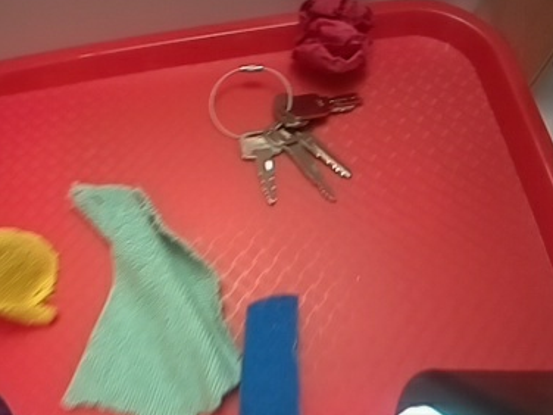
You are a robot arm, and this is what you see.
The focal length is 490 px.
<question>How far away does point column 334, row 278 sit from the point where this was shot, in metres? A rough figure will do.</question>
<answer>0.27 m</answer>
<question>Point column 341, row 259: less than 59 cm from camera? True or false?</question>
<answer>true</answer>
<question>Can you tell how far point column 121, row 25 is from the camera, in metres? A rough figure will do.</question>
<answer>0.33 m</answer>
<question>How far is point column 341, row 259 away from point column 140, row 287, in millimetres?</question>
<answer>112 mm</answer>
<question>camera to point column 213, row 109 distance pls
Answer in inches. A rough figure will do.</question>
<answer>13 in</answer>
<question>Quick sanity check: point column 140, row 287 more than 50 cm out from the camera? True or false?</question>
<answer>false</answer>
